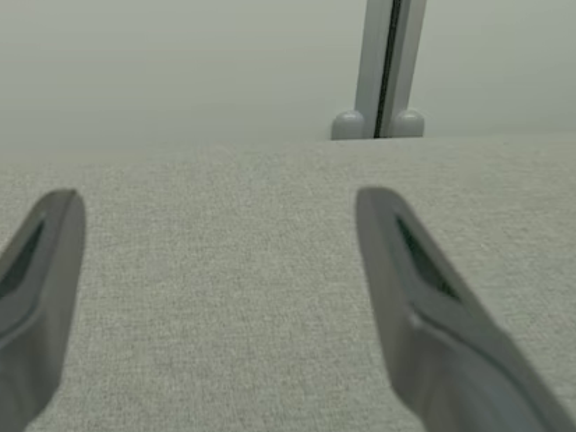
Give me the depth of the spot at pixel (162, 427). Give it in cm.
about 27 cm
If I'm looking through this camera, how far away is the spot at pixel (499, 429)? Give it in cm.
about 7 cm
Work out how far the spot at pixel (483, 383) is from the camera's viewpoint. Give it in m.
about 0.07 m
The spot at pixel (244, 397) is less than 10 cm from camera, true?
no
